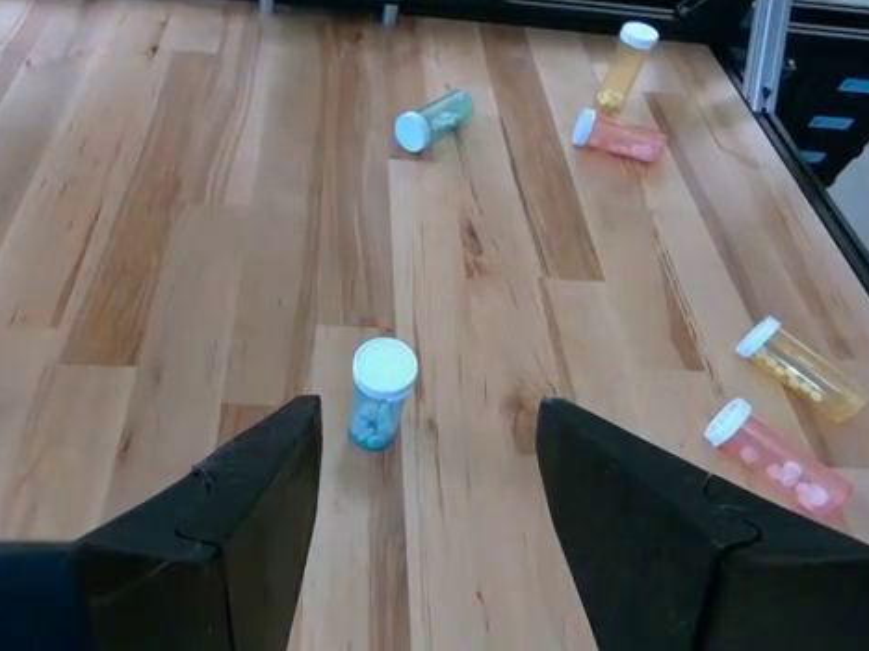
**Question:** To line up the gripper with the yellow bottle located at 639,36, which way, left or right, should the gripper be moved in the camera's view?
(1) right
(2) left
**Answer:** (1)

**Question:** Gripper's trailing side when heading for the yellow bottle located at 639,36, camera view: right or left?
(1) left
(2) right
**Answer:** (1)

